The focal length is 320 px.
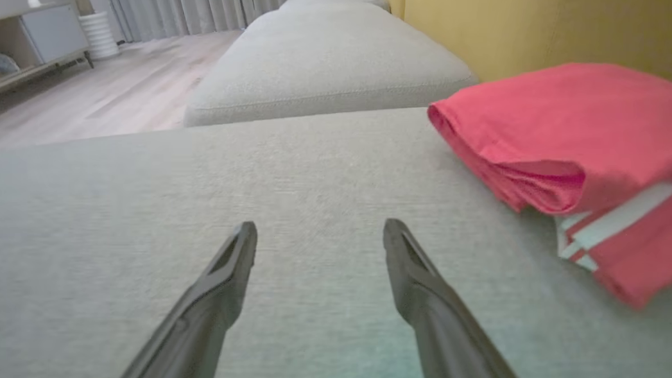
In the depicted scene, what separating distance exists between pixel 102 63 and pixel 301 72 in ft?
9.546

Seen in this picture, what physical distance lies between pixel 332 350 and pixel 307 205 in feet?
0.325

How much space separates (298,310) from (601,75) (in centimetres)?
25.1

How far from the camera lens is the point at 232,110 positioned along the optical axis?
1.743 ft

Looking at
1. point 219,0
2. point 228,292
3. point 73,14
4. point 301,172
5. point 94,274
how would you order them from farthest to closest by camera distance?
point 219,0 → point 73,14 → point 301,172 → point 94,274 → point 228,292

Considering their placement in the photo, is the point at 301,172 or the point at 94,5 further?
the point at 94,5

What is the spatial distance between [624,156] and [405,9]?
1.406 meters

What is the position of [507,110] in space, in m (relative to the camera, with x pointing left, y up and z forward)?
(-0.110, 0.051, 0.212)

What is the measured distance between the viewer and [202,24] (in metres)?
3.258

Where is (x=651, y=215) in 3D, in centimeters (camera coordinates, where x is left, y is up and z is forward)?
(-14.1, -1.2, 14.3)

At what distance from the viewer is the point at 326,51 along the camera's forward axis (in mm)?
635

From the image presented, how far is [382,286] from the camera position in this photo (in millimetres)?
159

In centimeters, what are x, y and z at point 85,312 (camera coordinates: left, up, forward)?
(13.1, -6.4, 15.2)

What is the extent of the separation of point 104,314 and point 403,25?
904mm

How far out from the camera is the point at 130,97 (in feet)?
5.611

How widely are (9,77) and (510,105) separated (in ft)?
9.093

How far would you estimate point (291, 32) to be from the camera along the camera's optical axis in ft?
2.668

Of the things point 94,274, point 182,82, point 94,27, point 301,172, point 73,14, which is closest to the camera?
point 94,274

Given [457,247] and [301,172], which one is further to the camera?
[301,172]

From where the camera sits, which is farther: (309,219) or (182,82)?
(182,82)

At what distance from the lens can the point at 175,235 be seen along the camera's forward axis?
19.3cm

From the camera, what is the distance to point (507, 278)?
6.32 inches

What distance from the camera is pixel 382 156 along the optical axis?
260 mm
